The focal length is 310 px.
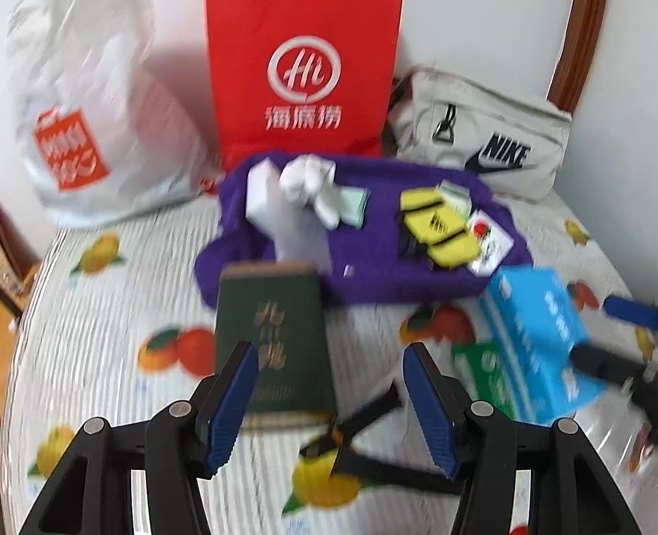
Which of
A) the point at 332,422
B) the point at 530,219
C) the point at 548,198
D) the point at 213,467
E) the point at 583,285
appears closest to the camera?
the point at 213,467

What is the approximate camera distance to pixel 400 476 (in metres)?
0.197

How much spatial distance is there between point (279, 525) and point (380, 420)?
11.8 cm

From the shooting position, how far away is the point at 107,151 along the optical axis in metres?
0.245

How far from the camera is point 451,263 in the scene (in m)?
0.300

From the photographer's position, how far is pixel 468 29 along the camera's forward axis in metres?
0.395

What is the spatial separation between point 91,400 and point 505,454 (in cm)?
30.9

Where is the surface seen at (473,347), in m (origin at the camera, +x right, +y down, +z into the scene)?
(0.143, 0.079, 0.276)

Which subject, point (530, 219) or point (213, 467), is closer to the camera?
point (213, 467)

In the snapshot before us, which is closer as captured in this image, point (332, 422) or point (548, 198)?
point (332, 422)

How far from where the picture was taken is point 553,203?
0.483 meters

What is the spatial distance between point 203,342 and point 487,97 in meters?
0.497

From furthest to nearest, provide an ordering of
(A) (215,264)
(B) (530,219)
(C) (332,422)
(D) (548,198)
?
(D) (548,198) > (B) (530,219) > (A) (215,264) > (C) (332,422)

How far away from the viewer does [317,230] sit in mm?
341

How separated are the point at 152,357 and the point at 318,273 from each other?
171 millimetres

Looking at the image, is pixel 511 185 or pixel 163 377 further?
pixel 511 185

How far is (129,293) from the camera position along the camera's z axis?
0.280 meters

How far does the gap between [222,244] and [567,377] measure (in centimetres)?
33.2

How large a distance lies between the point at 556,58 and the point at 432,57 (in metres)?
0.356

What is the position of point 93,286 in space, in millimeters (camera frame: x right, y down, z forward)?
(-269, 21, 279)

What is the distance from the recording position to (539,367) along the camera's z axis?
0.685 feet

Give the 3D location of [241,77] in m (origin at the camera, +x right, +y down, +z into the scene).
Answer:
(-0.105, -0.226, 0.309)

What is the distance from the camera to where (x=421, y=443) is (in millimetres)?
216
